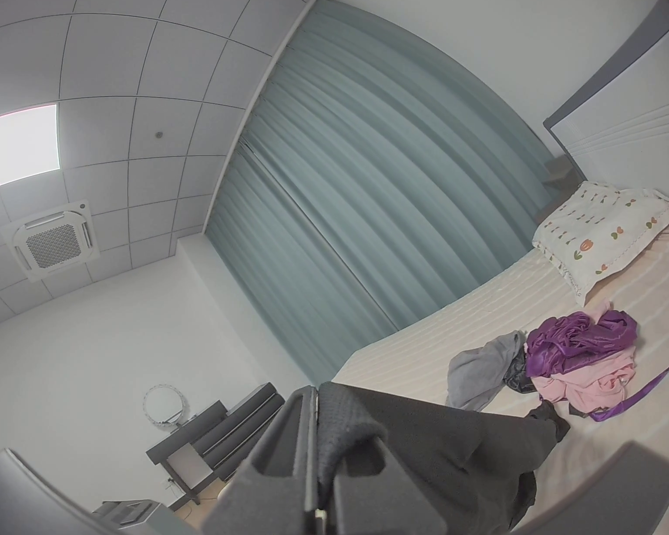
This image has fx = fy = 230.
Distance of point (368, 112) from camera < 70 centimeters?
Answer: no
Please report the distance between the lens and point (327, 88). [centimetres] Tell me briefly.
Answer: About 157 centimeters from the camera.
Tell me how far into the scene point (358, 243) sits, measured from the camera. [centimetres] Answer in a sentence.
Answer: I'd say 189 centimeters.
